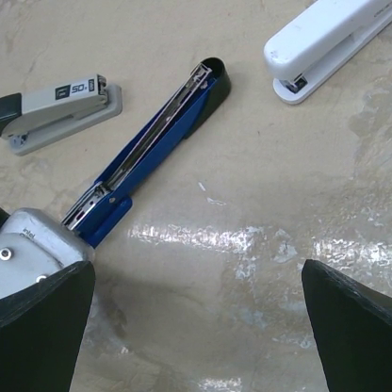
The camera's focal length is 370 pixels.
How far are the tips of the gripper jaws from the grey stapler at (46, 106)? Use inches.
10.8 inches
